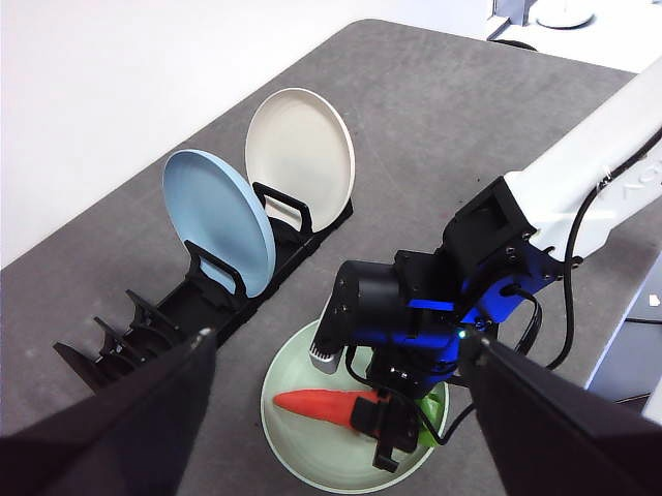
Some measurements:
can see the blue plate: True
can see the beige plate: True
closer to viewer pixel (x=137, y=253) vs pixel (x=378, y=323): pixel (x=378, y=323)
